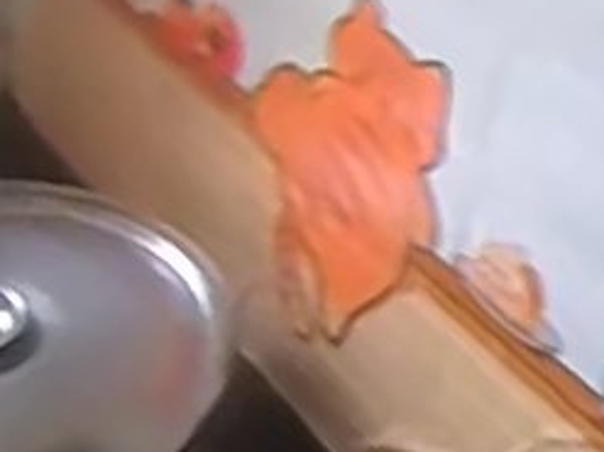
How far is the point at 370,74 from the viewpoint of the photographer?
964mm

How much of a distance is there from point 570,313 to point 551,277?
2.3 centimetres

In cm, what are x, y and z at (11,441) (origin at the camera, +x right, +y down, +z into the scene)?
(-18.4, 13.6, 95.9)

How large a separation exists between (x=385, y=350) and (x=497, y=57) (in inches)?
10.11

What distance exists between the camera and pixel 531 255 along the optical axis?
34.71 inches

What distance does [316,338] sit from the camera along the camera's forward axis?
3.580ft

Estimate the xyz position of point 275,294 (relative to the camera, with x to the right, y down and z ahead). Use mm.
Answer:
(-20, 50, 1115)

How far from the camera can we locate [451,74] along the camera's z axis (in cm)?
89.6

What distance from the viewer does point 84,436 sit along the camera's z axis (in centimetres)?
95.5

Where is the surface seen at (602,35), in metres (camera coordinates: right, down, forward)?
(0.148, -0.094, 0.782)

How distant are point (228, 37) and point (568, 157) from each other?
332mm

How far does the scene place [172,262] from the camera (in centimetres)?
104.2

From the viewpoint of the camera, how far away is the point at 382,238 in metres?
1.009

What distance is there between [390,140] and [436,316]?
0.376 ft

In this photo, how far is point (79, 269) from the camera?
3.397 ft
